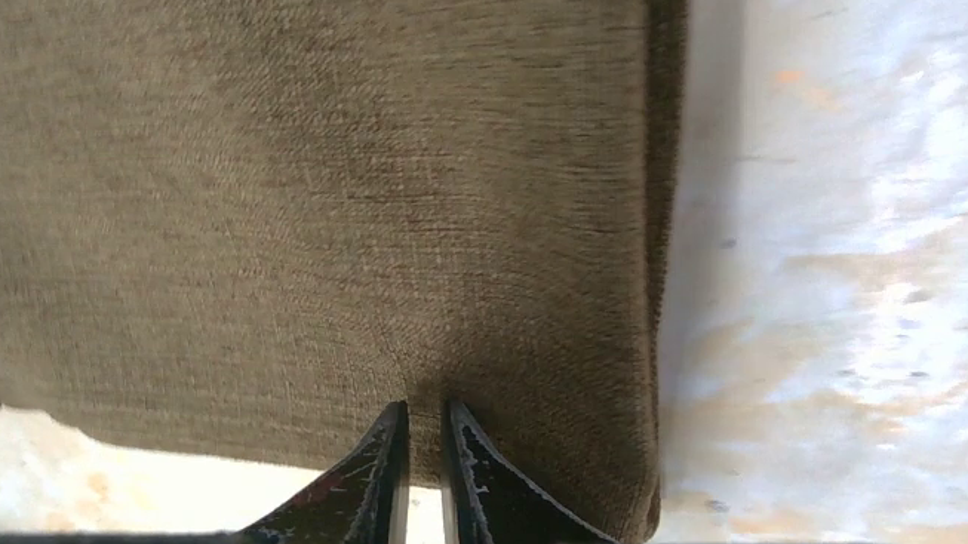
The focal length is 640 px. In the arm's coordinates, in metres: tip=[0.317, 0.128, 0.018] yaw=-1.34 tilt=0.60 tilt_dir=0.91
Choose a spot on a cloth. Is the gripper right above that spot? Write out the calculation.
Cloth: pixel (252, 197)
Spot straight below the gripper: (430, 408)
Gap right in the image ≈ -0.044 m
Gap up in the image ≈ 0.046 m
Image right, in the arm's axes = (cos(yaw), sin(yaw)) = (cos(-1.34), sin(-1.34)) = (0.229, -0.973)
Image up, in the arm's axes = (-sin(yaw), cos(yaw)) = (0.973, 0.229)
Move = gap right * image right + gap up * image up = -0.044 * (0.229, -0.973) + 0.046 * (0.973, 0.229) = (0.035, 0.053) m
New position = tip + move = (0.317, 0.128) + (0.035, 0.053) = (0.352, 0.181) m
Length of the move = sqrt(0.035^2 + 0.053^2) = 0.064 m
Lined up (within 0.02 m)? 0.064 >= 0.02, so no
